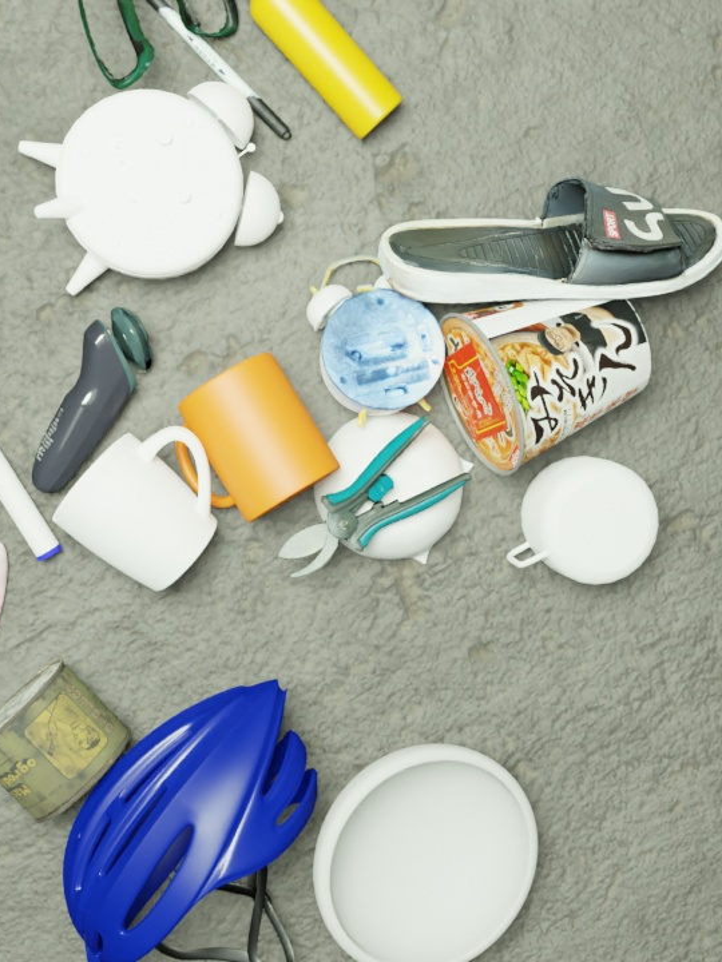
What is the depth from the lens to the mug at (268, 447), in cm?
87.8
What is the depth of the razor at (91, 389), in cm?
87.2
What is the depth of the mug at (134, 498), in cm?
86.3
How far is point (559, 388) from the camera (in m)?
0.836
